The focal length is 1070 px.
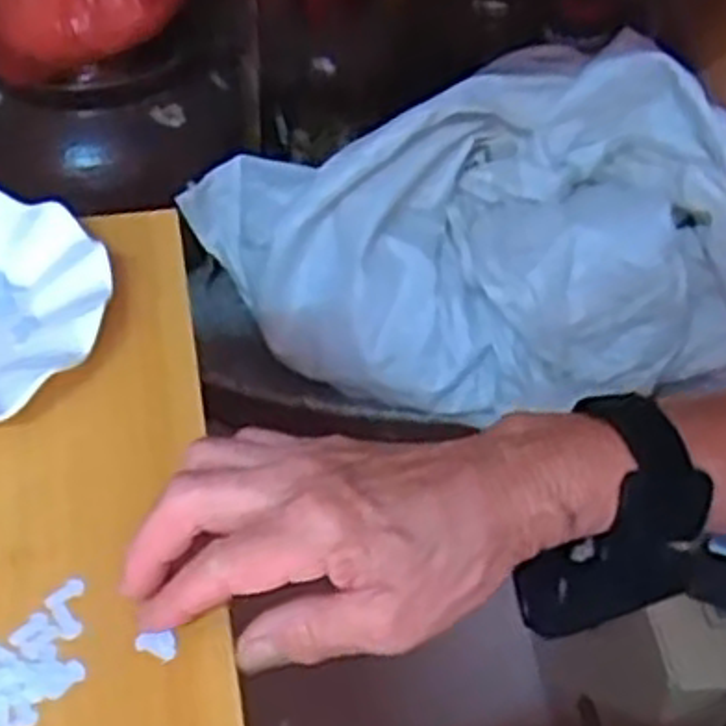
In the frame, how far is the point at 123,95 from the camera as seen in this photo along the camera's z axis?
1042mm

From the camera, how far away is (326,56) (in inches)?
48.60

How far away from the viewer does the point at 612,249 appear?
3.051 feet

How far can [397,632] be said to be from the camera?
0.376m

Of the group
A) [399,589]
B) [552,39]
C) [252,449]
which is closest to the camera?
[399,589]

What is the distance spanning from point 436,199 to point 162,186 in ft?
0.913

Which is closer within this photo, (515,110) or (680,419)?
(680,419)

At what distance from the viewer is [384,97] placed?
1.304 m

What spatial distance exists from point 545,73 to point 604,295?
0.783ft

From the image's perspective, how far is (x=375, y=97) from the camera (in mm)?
1301

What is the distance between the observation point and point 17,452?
1.681 feet

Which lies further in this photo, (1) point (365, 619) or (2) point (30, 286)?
(2) point (30, 286)

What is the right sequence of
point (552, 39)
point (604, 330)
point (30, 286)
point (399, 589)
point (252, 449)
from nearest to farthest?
point (399, 589) → point (252, 449) → point (30, 286) → point (604, 330) → point (552, 39)

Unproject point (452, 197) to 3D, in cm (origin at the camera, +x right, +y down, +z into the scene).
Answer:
(8.9, -16.5, 107.5)

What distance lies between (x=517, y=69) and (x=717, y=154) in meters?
0.200

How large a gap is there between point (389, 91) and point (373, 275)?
15.15 inches

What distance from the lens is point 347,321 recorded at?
1.007 m

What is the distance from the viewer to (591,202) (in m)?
0.982

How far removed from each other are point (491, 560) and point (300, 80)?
3.164 ft

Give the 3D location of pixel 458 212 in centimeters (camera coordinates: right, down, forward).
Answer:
(9.4, -15.0, 107.5)

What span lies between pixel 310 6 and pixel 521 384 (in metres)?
0.500

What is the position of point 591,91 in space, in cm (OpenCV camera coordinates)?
(20.9, -25.0, 100.0)

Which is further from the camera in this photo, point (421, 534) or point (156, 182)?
point (156, 182)
